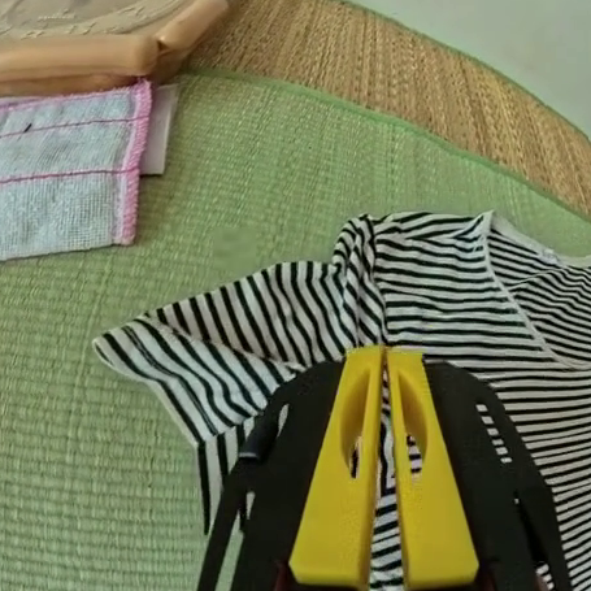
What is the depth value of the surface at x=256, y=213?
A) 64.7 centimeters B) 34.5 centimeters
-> B
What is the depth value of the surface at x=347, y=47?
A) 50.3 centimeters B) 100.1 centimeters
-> A
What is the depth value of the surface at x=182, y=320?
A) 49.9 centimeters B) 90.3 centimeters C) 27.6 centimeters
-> C
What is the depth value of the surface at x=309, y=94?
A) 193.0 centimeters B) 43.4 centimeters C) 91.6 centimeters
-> B
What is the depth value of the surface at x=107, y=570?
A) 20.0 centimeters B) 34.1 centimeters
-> A
